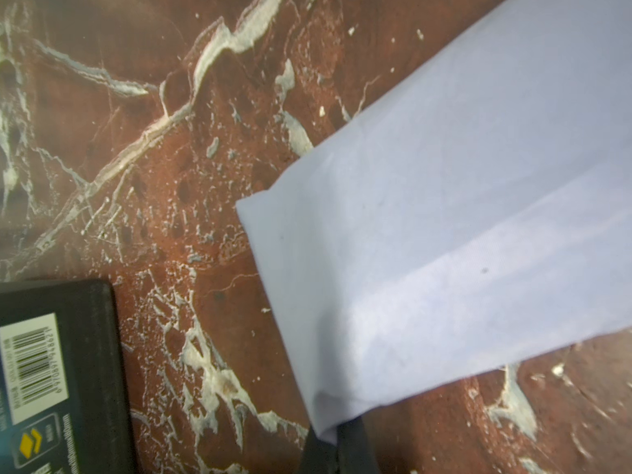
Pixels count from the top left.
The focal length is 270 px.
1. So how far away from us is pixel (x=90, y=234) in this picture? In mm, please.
The depth of pixel (x=90, y=234) is 184 mm.
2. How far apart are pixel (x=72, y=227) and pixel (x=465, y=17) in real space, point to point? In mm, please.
Between pixel (x=72, y=227) and pixel (x=465, y=17), the distance is 241 mm.
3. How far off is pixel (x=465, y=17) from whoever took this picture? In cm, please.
In this image, the depth of pixel (x=465, y=17) is roughly 8 cm.
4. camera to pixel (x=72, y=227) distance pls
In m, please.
From where the picture was taken, pixel (x=72, y=227) is about 0.19 m away.
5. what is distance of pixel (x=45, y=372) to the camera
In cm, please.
The distance from the camera to pixel (x=45, y=372) is 14 cm.
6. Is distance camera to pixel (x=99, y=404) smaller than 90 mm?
nope
